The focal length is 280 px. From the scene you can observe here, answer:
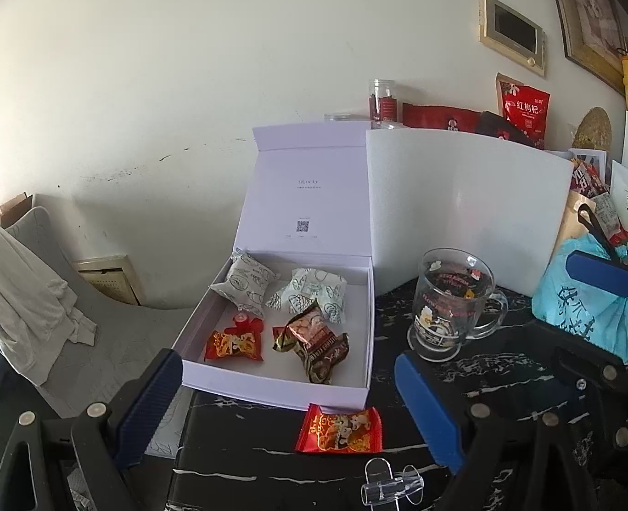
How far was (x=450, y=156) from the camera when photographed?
0.34 m

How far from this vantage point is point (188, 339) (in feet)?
1.04

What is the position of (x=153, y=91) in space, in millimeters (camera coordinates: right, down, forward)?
(-377, -405, 516)

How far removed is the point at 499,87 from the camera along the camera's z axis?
475 millimetres

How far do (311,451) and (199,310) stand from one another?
0.22 meters

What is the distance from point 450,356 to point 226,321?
0.32 m

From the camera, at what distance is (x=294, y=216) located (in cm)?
46.0

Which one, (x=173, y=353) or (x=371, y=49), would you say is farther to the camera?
(x=371, y=49)

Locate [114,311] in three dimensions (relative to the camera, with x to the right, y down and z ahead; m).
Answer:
(-0.648, 0.179, 0.739)

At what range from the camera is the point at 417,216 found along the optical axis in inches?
15.16

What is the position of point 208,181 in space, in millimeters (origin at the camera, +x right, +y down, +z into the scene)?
(-261, -188, 657)

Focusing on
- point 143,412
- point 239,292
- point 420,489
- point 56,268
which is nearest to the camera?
point 143,412

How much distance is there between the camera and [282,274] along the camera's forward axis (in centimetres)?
45.8

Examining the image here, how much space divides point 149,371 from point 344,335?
0.881 feet

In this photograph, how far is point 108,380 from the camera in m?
0.55

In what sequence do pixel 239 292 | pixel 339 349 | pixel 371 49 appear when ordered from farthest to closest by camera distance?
pixel 371 49 > pixel 239 292 > pixel 339 349

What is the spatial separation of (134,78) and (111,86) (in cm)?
7.8

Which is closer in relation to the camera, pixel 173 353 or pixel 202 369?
pixel 173 353

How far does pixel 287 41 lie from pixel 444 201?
465 millimetres

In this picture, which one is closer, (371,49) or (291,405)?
(291,405)

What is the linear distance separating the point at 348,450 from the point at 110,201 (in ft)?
2.77

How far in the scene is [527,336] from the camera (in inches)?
12.91

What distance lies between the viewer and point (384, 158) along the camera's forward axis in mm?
337
